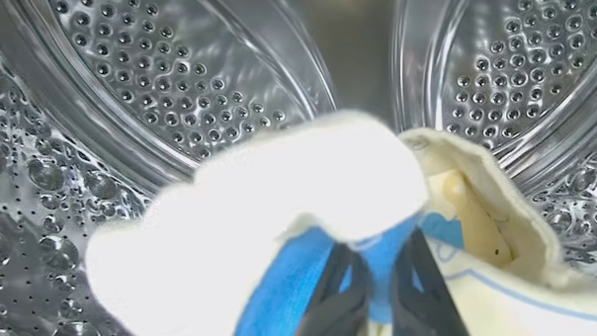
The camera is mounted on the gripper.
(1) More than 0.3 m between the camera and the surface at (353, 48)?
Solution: Yep
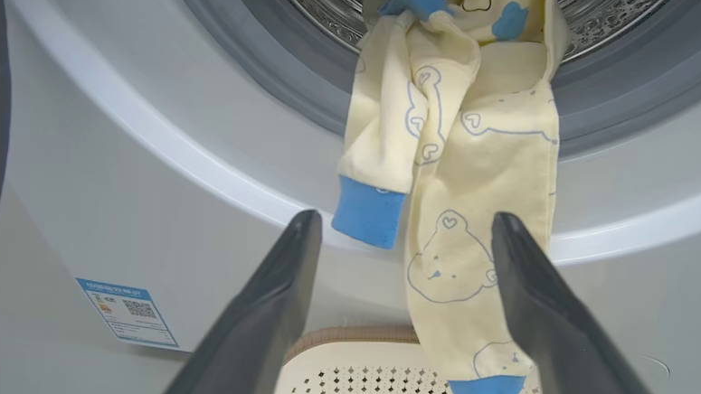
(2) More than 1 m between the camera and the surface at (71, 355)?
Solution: Nope
